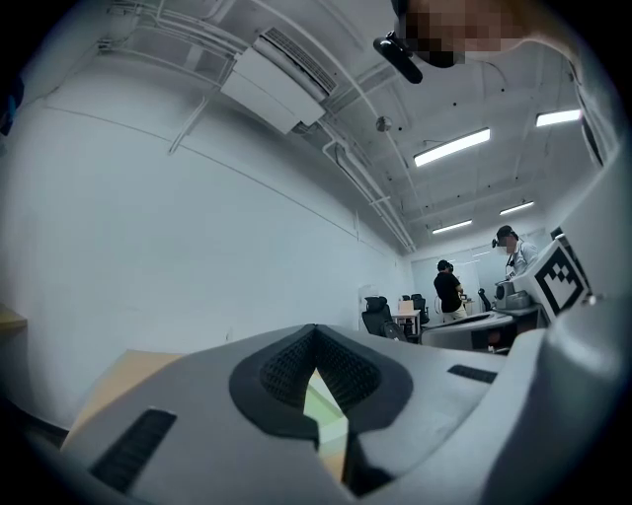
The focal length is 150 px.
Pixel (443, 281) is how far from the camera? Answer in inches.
Around 79.2 in.

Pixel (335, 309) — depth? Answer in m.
That's 1.712 m.

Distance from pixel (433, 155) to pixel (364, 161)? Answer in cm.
About 105.2 cm.

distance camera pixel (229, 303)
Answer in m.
Its depth is about 0.898 m.

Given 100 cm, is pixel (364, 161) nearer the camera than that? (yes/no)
No.

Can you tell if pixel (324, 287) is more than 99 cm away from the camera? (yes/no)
Yes.

